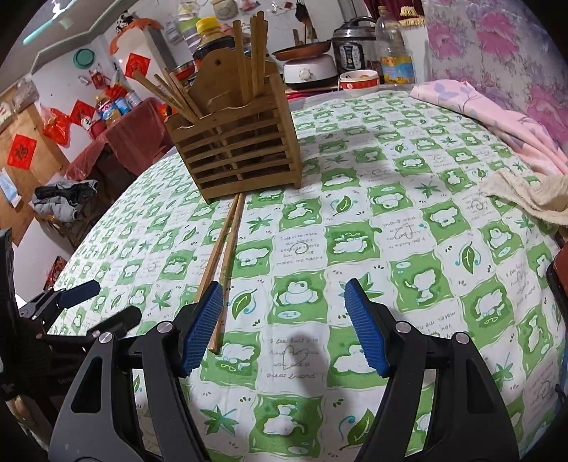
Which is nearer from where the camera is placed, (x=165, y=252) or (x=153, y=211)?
(x=165, y=252)

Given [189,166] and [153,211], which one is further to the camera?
[153,211]

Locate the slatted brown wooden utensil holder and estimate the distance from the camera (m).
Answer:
(241, 153), 0.248 m

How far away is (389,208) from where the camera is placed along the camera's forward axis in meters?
0.190

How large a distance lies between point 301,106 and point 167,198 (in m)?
0.448

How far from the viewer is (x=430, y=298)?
0.121 m

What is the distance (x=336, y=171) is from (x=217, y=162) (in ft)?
0.493

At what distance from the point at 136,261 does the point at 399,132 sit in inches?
17.69

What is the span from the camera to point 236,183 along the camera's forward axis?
27.5 centimetres

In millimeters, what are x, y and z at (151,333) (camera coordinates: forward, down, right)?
(68, 42, -53)

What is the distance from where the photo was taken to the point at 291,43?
1.684m

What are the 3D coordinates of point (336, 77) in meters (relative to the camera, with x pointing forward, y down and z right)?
(0.713, -0.603, 0.208)

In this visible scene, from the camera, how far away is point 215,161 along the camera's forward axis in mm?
257

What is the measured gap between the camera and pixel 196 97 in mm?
249

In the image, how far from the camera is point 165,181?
0.449 m

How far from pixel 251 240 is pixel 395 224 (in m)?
0.140

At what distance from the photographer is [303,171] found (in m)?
0.285

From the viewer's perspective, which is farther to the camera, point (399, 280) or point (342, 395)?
point (399, 280)
